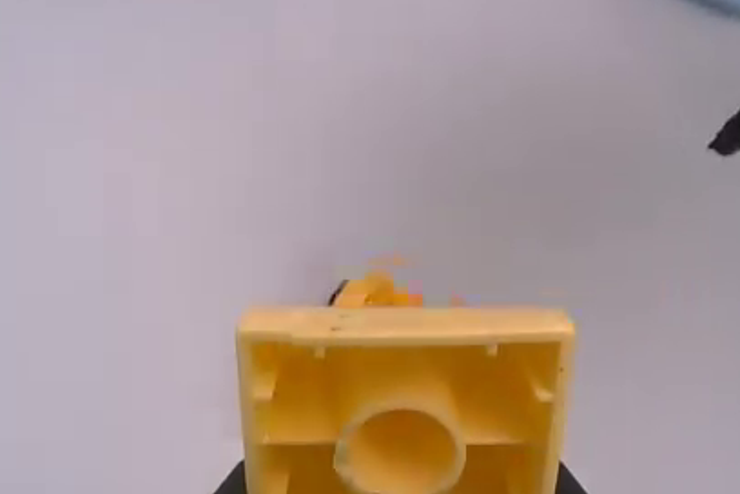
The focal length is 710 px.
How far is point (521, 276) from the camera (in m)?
0.375
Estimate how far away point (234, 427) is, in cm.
31.5
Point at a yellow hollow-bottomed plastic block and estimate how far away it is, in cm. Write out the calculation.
Location: (403, 427)
Endpoints: (249, 489), (554, 489)
Apparent span = 554 - 249 = 305 px
True span: about 3.0 cm
Depth = focal length * true span / apparent span = 710 * 3.0 / 305 = 7.0 cm
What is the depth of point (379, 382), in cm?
6.8
